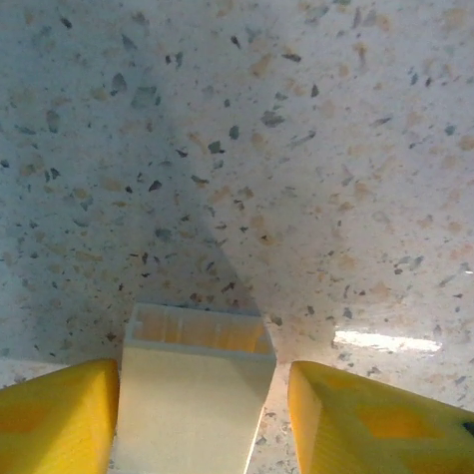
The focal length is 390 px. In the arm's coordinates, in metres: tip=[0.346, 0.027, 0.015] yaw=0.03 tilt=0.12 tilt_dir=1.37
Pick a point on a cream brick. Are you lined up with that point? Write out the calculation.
Cream brick: pixel (193, 409)
Spot straight below the gripper: (202, 381)
Gap right in the image ≈ -0.002 m
Gap up in the image ≈ 0.002 m
Image right, in the arm's axes = (cos(yaw), sin(yaw)) = (cos(0.03), sin(0.03)) = (1.000, 0.030)
Image up, in the arm's axes = (-sin(yaw), cos(yaw)) = (-0.030, 1.000)
Move = gap right × image right + gap up × image up = -0.002 × (1.000, 0.030) + 0.002 × (-0.030, 1.000) = (-0.002, 0.002) m
Goal = tip + move = (0.346, 0.027) + (-0.002, 0.002) = (0.344, 0.029) m
Length of the move = √((-0.002)² + 0.002²) = 0.003 m
Lined up (within 0.02 m)? 0.003 < 0.02, so yes
